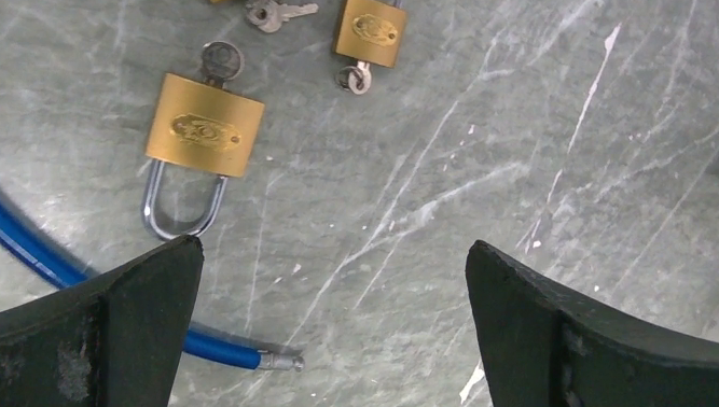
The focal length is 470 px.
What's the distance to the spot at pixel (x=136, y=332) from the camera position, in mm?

~105 mm

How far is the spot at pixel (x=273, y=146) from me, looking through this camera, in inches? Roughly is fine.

~10 in

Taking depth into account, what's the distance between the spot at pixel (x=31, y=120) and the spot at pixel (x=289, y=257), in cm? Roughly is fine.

~15 cm

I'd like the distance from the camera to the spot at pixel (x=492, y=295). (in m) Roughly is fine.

~0.12 m

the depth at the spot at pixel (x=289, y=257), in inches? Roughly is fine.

~11 in

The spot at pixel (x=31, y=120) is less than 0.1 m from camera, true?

nope

